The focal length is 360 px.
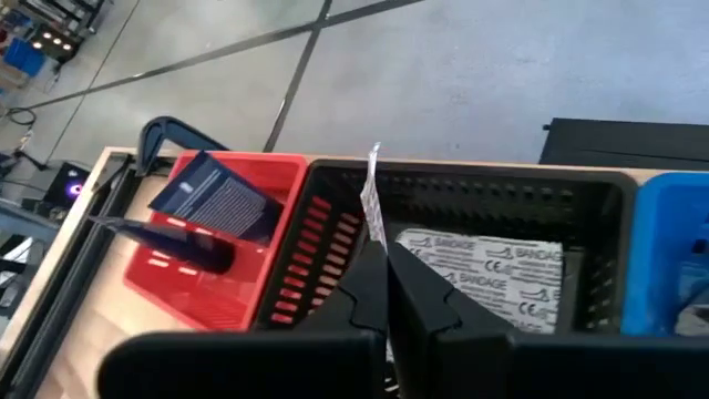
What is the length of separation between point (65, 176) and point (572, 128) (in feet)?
7.569

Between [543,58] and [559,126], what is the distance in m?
0.732

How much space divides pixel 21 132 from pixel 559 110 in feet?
19.919

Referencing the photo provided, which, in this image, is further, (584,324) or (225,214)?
(225,214)

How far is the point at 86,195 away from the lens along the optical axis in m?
0.527

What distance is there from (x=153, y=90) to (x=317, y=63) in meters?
1.873

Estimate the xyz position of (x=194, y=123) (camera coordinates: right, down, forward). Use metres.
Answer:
(-1.008, -0.471, 2.291)

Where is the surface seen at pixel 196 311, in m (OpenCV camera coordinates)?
(-0.102, 0.075, 0.235)

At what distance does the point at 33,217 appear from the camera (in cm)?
142.2

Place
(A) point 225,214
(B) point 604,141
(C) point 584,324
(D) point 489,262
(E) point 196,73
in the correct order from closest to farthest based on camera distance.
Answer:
1. (C) point 584,324
2. (D) point 489,262
3. (A) point 225,214
4. (B) point 604,141
5. (E) point 196,73

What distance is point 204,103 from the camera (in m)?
2.330

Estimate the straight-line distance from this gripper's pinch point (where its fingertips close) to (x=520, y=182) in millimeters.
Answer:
73

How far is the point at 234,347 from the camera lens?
0.034m

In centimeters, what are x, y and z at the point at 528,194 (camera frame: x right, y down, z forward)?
(7.4, -0.1, 15.0)

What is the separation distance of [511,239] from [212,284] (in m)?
0.234

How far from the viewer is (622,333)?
0.104 m

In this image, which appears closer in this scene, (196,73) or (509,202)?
(509,202)

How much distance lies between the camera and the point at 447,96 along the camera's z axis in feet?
4.208

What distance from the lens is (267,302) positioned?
19.2cm

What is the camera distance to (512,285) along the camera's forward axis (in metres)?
0.170

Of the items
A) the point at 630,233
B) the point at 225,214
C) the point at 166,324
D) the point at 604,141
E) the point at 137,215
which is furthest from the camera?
the point at 604,141

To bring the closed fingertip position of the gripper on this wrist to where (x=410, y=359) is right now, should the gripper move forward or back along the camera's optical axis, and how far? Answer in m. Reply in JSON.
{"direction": "back", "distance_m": 0.033}

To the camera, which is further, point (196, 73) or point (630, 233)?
point (196, 73)

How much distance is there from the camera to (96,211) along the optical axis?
0.463 metres

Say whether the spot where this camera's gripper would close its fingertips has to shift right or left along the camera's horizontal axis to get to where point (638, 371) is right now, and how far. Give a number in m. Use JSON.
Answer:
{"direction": "right", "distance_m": 0.017}

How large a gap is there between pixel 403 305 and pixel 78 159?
4173 mm

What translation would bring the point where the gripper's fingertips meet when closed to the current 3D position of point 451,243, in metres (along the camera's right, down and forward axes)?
(0.043, 0.006, 0.085)
